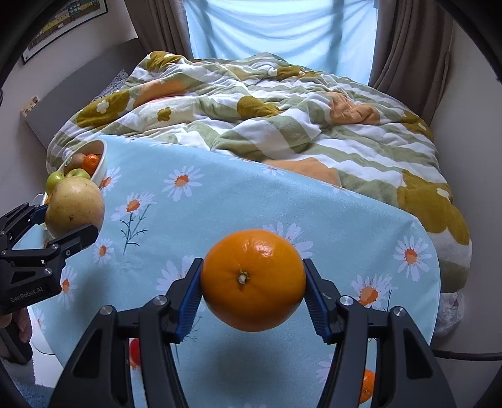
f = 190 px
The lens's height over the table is 17.2 cm.
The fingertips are 4.2 cm off the table.
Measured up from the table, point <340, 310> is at 8.9 cm.
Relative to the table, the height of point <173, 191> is 0.0 cm.
